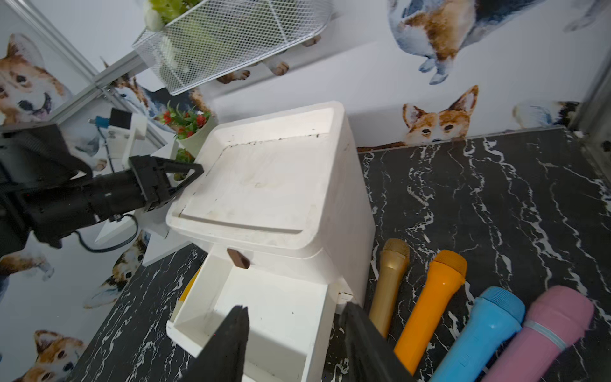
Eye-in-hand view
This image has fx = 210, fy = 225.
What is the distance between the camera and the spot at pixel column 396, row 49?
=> 16.7 inches.
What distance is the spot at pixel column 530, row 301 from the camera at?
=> 12.0 inches.
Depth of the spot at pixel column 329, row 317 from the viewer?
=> 11.5 inches.
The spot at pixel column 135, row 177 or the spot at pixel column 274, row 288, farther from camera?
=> The spot at pixel column 274, row 288.
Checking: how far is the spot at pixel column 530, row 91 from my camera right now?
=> 16.4 inches.
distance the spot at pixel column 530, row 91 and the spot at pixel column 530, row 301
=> 14.6 inches.
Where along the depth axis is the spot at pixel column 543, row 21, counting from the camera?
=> 13.6 inches.
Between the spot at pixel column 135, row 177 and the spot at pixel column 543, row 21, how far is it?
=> 26.3 inches.
